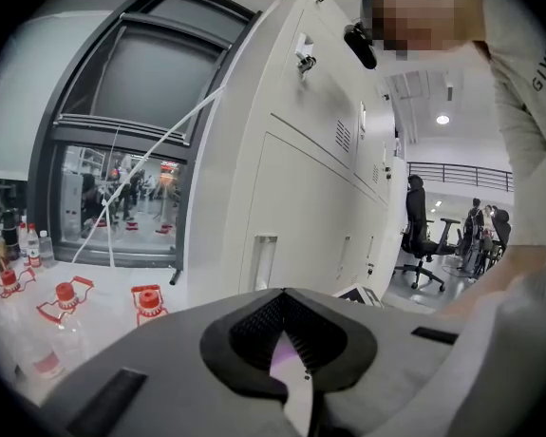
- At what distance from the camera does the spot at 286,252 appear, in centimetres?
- ~24.9cm
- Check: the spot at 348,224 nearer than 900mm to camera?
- yes
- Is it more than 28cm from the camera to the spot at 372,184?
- yes
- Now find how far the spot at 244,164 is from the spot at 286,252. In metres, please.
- ~0.159m
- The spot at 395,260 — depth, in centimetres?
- ~96.4cm
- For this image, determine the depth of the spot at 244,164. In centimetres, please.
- ~17.8cm
